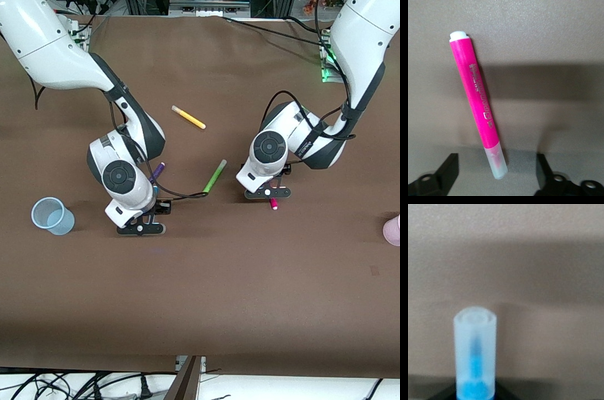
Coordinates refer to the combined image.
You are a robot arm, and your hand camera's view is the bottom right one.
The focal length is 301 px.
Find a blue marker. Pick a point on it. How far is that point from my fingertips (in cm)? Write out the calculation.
Where the fingertips would meet: pixel (481, 387), depth ≈ 16.4 cm
Blue marker: pixel (474, 354), depth ≈ 12.4 cm
Forward = object depth - fingertip depth = 12.4 - 16.4 = -4.0 cm
Right of the fingertips ≈ 0.0 cm
Down from the fingertips ≈ -2.8 cm
Straight-line distance = √(forward² + right² + down²) = √((-4.0)² + 0.0² + (-2.8)²) = 4.9 cm
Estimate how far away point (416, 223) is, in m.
0.14
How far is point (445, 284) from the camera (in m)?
0.14
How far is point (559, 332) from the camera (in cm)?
14.1
